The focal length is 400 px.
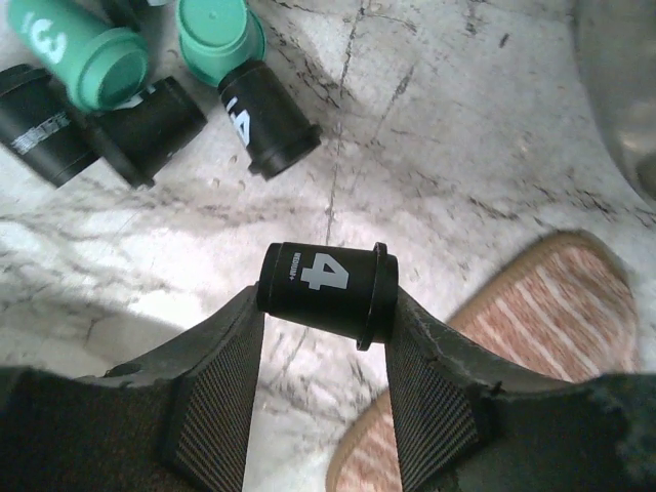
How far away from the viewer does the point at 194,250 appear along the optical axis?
0.20m

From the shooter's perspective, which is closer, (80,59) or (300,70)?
(80,59)

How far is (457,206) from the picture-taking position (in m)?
0.21

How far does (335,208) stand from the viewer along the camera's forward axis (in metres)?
0.20

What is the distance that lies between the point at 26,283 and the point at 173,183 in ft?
0.29

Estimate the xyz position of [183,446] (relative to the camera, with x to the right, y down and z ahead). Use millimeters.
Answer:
(-24, 32, 65)

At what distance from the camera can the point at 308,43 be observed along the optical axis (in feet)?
0.60

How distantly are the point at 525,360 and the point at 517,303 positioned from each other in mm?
31

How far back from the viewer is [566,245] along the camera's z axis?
21.8 cm

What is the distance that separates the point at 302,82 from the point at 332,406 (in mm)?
177

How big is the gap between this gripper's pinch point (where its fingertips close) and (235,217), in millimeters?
73

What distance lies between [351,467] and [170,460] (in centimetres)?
20.2

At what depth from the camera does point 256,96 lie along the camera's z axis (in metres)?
0.16

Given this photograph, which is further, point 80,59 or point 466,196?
point 466,196

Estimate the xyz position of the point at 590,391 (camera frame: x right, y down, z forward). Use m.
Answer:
(0.024, 0.013, 0.037)

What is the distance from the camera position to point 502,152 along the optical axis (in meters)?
0.21

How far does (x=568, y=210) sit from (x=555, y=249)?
23mm

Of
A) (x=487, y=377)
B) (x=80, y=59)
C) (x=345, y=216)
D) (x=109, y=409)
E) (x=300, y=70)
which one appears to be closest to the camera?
(x=109, y=409)

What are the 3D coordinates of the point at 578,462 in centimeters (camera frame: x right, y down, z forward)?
(2.5, 2.1, 3.9)

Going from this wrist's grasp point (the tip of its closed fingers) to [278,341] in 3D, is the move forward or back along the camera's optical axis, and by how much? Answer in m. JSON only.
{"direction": "forward", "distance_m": 0.071}

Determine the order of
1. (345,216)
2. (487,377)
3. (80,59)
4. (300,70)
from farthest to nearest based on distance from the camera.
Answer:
(345,216)
(300,70)
(80,59)
(487,377)

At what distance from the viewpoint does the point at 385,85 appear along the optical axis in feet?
0.63

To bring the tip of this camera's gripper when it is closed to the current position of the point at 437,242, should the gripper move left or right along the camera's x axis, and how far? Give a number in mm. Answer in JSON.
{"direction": "right", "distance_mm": 63}

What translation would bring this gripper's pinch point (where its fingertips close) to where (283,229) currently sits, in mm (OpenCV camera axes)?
(-18, -28, 55)

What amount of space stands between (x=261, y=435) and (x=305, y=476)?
41mm

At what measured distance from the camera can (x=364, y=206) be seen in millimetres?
205

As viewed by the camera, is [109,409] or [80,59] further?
[80,59]
